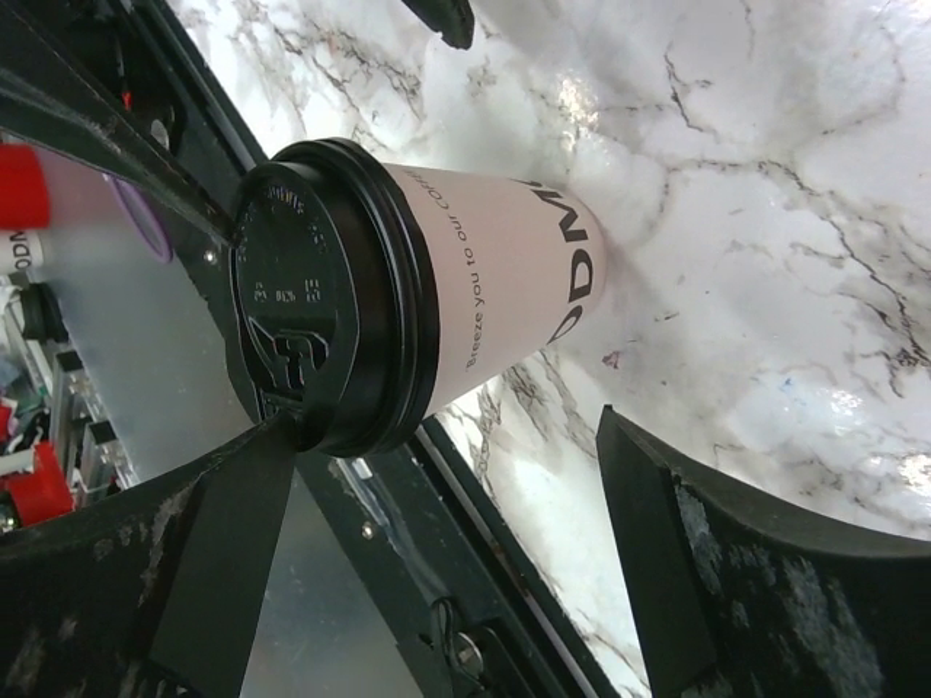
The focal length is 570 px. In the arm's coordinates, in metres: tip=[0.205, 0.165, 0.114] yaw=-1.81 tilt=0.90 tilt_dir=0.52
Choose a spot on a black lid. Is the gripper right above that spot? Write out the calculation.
Black lid: pixel (330, 269)
Spot straight below the gripper: (628, 347)
Offset right in the picture: about -0.016 m
Offset up in the picture: about 0.042 m
Picture right, in the arm's axes = (cos(yaw), sin(yaw)) = (cos(-1.81), sin(-1.81)) = (-0.237, -0.972)
Picture up, in the arm's axes = (-sin(yaw), cos(yaw)) = (0.972, -0.237)
Move = offset right * picture right + offset up * picture up = -0.016 * (-0.237, -0.972) + 0.042 * (0.972, -0.237) = (0.045, 0.006) m
Goal = tip + move = (0.205, 0.165) + (0.045, 0.006) = (0.250, 0.171) m
Distance to move = sqrt(0.045^2 + 0.006^2) = 0.045 m
Lined up (within 0.02 m)? 0.045 >= 0.02, so no
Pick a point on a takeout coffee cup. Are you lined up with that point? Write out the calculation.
Takeout coffee cup: pixel (402, 282)
Spot straight below the gripper: (628, 347)
Offset right in the picture: about -0.003 m
Offset up in the picture: about 0.038 m
Picture right, in the arm's axes = (cos(yaw), sin(yaw)) = (cos(-1.81), sin(-1.81)) = (-0.237, -0.972)
Picture up, in the arm's axes = (-sin(yaw), cos(yaw)) = (0.972, -0.237)
Move = offset right * picture right + offset up * picture up = -0.003 * (-0.237, -0.972) + 0.038 * (0.972, -0.237) = (0.038, -0.006) m
Goal = tip + move = (0.205, 0.165) + (0.038, -0.006) = (0.243, 0.159) m
Distance to move = sqrt(0.038^2 + (-0.006)^2) = 0.038 m
Lined up (within 0.02 m)? 0.038 >= 0.02, so no
